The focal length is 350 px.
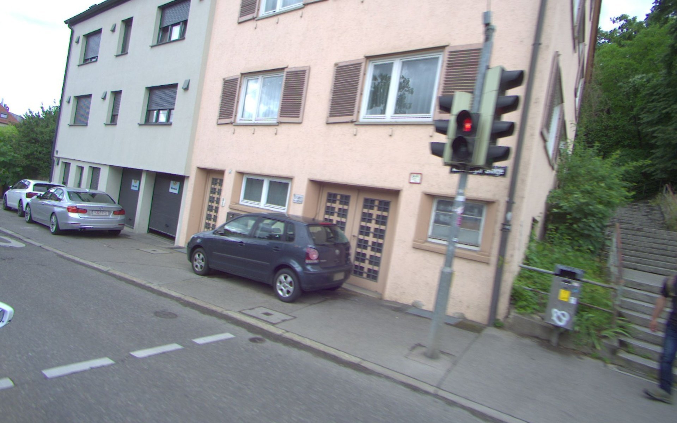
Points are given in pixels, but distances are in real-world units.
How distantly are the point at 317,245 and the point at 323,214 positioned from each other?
8.04 ft

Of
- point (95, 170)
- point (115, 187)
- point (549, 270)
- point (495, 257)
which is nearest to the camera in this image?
point (549, 270)

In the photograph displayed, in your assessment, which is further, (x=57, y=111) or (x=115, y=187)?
(x=57, y=111)

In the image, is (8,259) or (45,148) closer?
(8,259)

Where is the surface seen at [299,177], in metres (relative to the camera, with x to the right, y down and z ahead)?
(-0.99, -1.03, 8.54)

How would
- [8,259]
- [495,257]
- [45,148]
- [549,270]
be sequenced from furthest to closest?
[45,148] > [8,259] > [495,257] > [549,270]

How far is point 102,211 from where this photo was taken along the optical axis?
35.4 feet

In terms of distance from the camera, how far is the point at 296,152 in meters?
8.66

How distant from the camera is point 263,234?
21.8ft

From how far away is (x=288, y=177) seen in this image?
8.93m

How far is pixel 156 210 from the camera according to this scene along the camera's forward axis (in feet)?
42.7

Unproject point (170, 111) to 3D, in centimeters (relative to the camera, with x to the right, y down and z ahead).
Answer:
(-600, -373, 1232)

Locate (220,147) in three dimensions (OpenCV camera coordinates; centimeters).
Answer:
(-358, -213, 1041)

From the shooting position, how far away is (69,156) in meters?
16.8

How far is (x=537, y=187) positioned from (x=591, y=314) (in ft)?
8.02

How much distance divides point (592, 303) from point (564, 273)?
579mm

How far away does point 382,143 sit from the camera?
7258 mm

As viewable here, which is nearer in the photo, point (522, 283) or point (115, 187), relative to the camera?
point (522, 283)

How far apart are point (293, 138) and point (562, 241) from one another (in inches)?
270

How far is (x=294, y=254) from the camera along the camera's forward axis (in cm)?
607

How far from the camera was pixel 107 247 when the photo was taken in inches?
368

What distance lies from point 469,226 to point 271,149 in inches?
211

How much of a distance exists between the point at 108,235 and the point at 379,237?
9.25m
